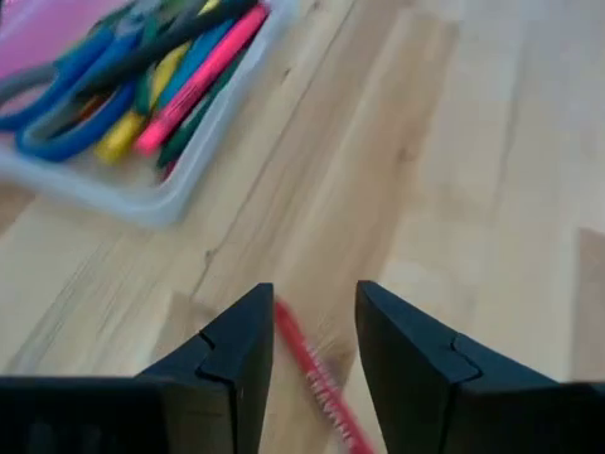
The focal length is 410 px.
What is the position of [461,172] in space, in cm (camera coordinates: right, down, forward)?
(8.8, -3.0, 23.2)

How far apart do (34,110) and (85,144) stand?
34 millimetres

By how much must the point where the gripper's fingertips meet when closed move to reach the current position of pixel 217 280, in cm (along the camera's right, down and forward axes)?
(-4.3, 0.4, 7.7)

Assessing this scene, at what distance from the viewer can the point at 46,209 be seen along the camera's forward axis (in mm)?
196

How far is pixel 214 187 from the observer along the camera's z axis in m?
0.213

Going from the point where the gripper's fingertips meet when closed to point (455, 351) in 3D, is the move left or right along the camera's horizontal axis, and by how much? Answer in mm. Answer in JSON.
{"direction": "right", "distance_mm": 21}

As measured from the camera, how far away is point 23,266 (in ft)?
0.592

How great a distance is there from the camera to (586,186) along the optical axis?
0.772 ft

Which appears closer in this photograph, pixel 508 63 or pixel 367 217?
pixel 367 217

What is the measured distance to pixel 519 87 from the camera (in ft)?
0.897

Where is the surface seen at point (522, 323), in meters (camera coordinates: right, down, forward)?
(0.100, 0.044, 0.190)

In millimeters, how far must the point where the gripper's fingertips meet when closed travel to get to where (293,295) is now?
78

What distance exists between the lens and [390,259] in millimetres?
201

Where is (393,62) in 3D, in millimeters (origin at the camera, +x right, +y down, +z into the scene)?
(60, -109, 276)

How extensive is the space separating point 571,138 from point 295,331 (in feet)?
0.679

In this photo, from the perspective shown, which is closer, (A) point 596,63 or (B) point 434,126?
(B) point 434,126

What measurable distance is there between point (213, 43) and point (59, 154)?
0.108 m

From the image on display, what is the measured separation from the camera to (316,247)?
7.88 inches

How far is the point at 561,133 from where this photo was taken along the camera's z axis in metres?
0.255

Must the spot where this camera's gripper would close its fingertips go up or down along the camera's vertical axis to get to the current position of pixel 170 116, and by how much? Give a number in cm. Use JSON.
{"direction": "up", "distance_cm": 7.6}

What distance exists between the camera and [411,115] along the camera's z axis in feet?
0.826

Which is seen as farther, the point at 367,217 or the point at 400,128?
the point at 400,128

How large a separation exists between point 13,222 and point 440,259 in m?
0.210

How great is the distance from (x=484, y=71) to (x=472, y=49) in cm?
2.2

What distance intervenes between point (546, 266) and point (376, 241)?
0.085 meters

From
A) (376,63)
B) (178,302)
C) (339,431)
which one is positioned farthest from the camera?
(376,63)

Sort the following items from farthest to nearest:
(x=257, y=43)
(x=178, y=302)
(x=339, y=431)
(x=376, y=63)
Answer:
(x=376, y=63), (x=257, y=43), (x=178, y=302), (x=339, y=431)
